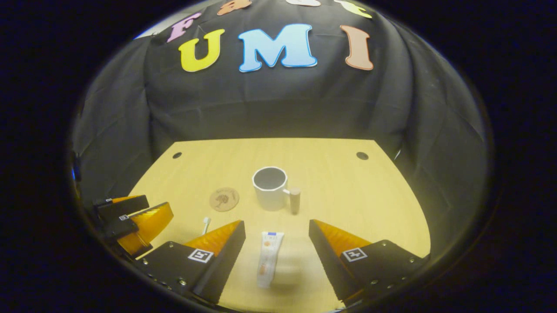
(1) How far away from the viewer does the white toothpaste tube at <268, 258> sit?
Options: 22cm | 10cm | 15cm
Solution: 22cm
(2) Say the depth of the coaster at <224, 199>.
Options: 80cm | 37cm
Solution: 37cm
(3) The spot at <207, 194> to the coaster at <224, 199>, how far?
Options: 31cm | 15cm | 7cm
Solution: 7cm
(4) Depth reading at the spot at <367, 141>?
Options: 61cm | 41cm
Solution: 61cm
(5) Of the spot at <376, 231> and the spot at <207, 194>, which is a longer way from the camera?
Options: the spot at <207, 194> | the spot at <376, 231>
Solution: the spot at <207, 194>
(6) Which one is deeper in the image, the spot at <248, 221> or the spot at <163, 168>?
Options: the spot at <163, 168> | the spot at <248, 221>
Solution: the spot at <163, 168>
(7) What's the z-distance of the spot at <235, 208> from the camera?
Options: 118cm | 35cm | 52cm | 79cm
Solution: 35cm
